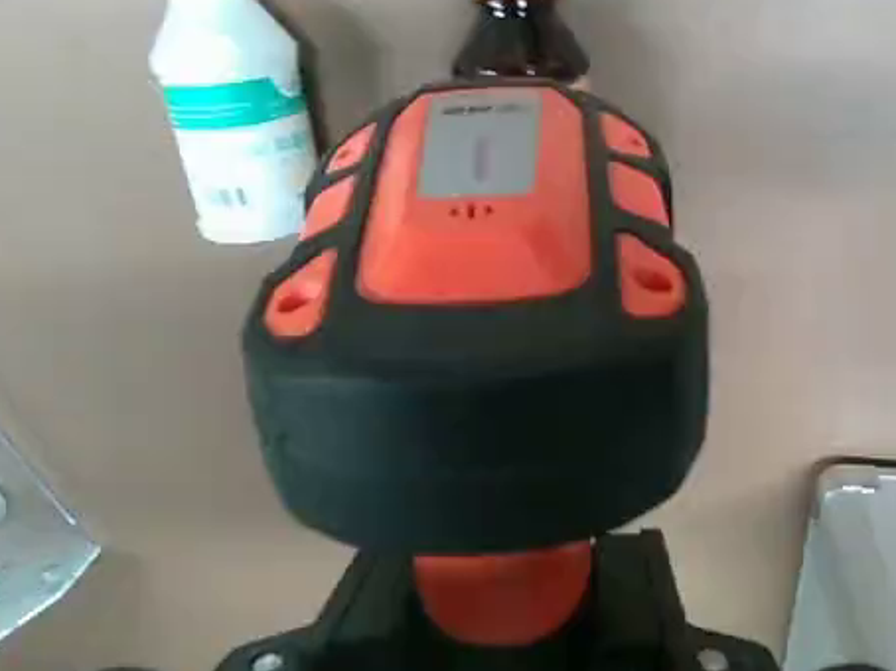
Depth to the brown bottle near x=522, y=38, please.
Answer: I'd estimate 23.0 cm.
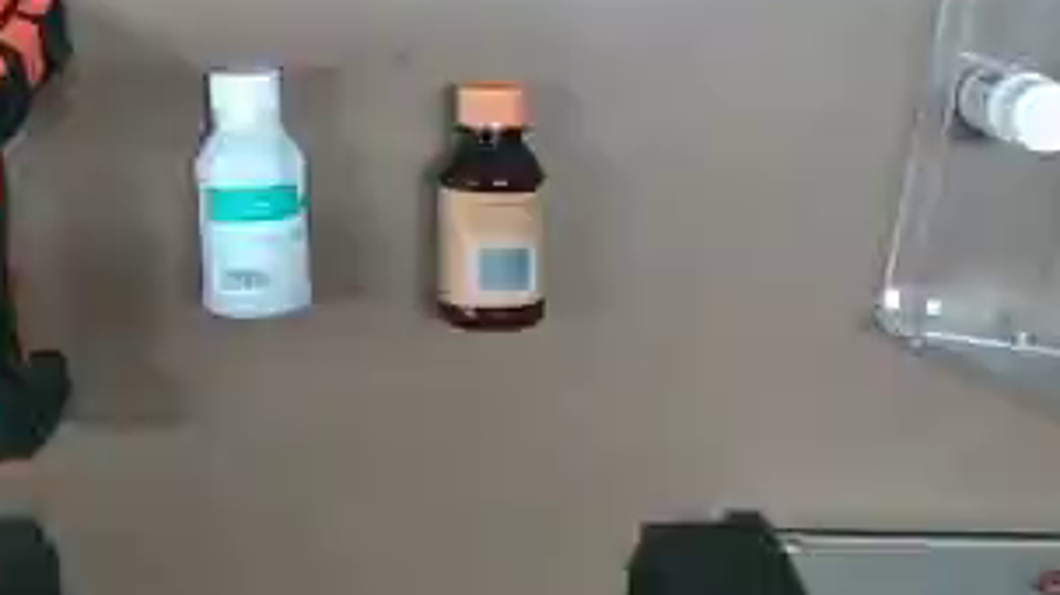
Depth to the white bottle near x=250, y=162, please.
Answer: I'd estimate 54.6 cm.
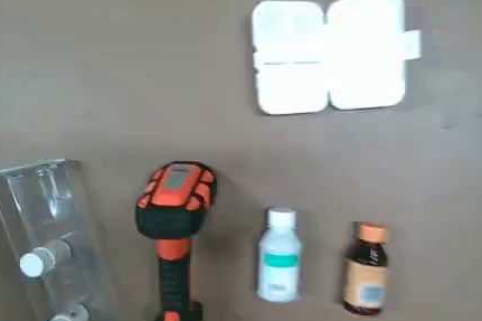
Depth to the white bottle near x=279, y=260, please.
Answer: I'd estimate 46.9 cm.
